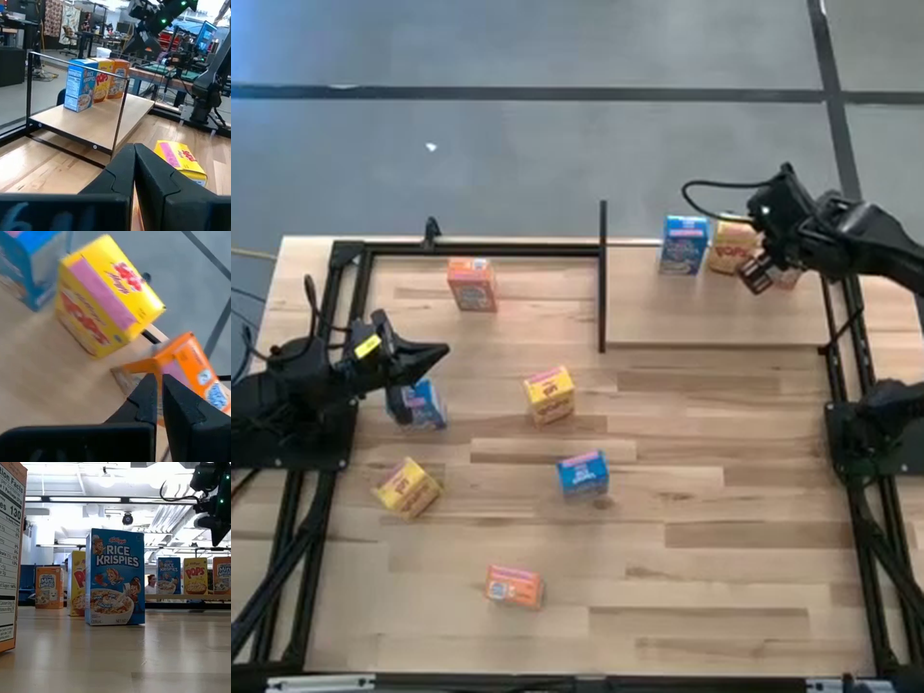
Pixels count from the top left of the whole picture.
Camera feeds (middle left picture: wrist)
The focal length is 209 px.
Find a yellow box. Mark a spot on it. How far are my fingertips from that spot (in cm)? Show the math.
Where the fingertips would meet: pixel (163, 382), depth ≈ 10.9 cm
Yellow box: pixel (108, 295), depth ≈ 14.1 cm
Ahead = object depth - fingertip depth = 14.1 - 10.9 = 3.2 cm
Right of the fingertips ≈ -3.4 cm
Down from the fingertips ≈ -5.3 cm
Distance = √(ahead² + right² + down²) = √(3.2² + (-3.4)² + (-5.3)²) = 7.1 cm
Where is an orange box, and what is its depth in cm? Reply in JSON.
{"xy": [191, 373], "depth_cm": 15.4}
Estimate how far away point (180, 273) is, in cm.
149.3
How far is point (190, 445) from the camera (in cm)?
6.1
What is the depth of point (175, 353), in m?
0.152
